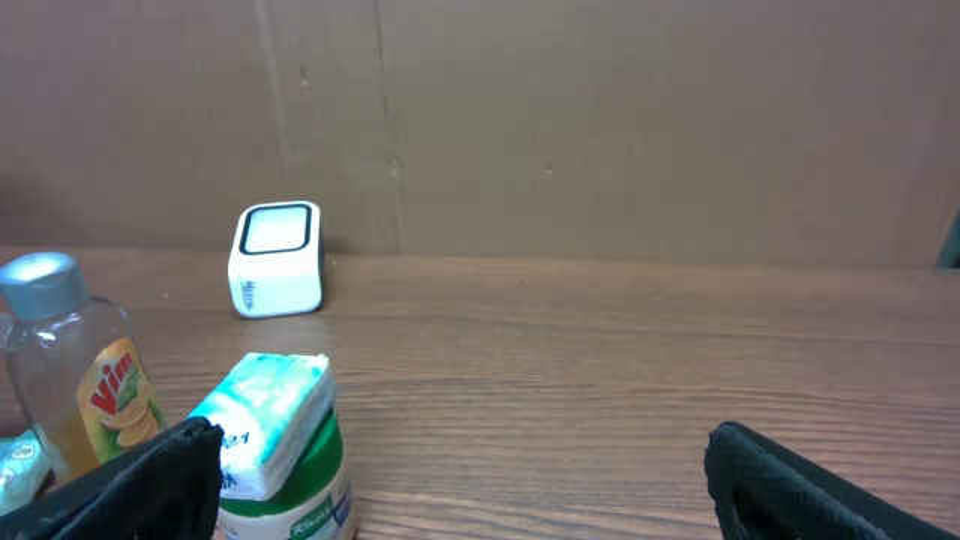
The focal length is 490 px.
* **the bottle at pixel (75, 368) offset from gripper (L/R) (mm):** 209 to the left
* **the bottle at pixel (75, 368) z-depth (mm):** 251
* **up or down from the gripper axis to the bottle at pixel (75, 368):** down
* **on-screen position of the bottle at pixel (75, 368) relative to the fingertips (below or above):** above
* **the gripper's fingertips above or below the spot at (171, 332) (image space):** below
